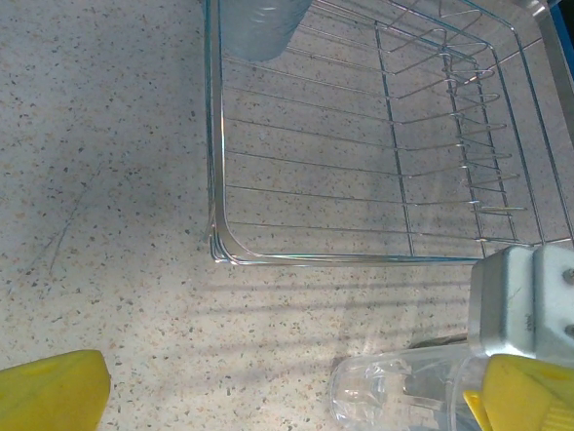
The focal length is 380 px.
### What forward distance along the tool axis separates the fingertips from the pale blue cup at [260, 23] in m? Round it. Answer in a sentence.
To be level with the pale blue cup at [260, 23], the gripper must still advance 0.28 m.

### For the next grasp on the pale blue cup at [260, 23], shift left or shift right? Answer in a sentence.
With respect to the fingers, the pale blue cup at [260, 23] is located on the left.

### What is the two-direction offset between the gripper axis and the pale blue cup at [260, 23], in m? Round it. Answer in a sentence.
To center the pale blue cup at [260, 23] on the tool axis, the gripper moves 0.03 m to the left and 0.09 m up.

